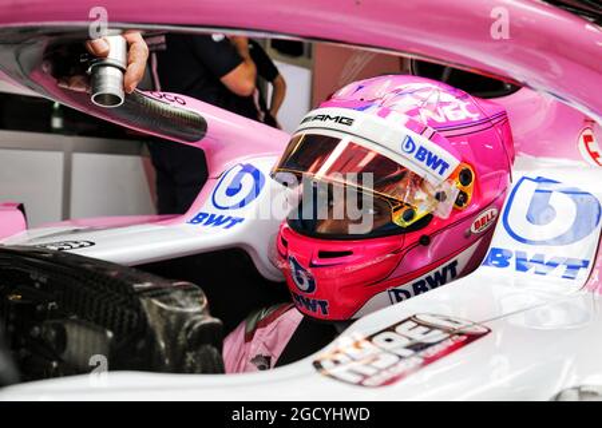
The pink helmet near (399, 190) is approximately 0.28 m in width.
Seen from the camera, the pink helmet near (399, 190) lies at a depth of 1.29 m.
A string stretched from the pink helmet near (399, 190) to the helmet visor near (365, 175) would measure 0.04 m.
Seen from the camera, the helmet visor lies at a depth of 1.29 m.
